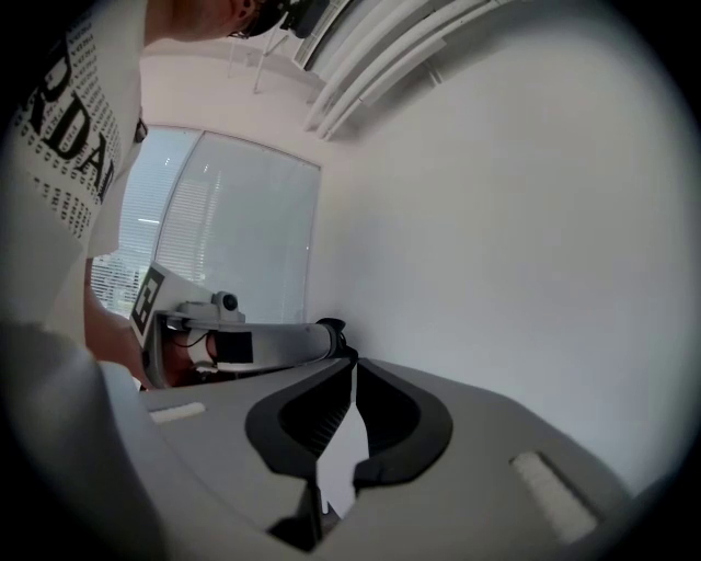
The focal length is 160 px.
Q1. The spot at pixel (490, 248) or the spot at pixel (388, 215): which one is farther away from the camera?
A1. It's the spot at pixel (388, 215).

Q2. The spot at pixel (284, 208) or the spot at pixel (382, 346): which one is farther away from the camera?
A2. It's the spot at pixel (284, 208).

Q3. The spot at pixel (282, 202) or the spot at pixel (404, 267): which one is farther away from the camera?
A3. It's the spot at pixel (282, 202).

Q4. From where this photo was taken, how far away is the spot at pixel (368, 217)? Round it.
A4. Around 1.27 meters.

